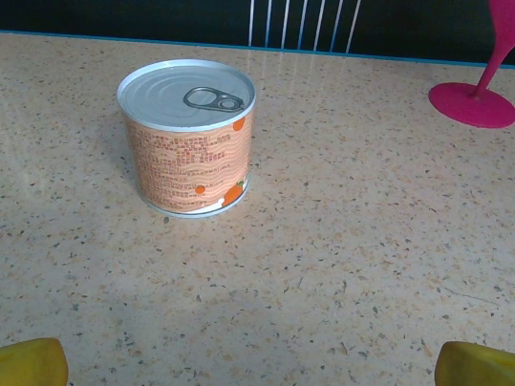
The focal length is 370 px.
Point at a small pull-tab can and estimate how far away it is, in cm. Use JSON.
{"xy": [188, 139], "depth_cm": 18.5}
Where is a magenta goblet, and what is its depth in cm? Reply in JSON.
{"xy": [473, 103], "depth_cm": 33.0}
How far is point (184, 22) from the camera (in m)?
0.405
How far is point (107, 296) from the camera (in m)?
0.187
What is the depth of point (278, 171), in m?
0.259
